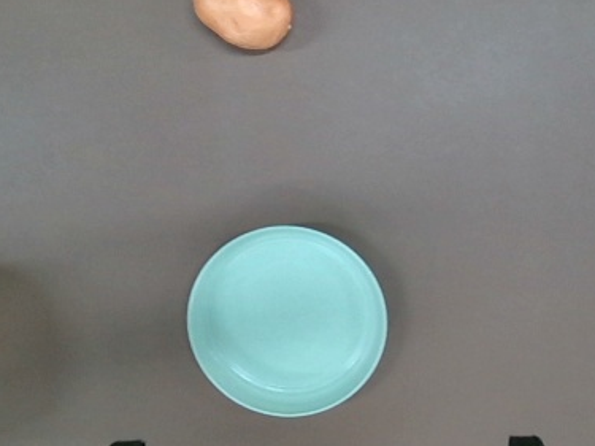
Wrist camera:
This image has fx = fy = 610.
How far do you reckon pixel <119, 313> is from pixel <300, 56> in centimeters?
approx 32.5 cm
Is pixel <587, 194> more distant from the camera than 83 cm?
Nope.
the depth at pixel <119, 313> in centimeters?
66.6 cm from the camera.
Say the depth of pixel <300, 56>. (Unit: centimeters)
Its depth is about 60.5 cm.
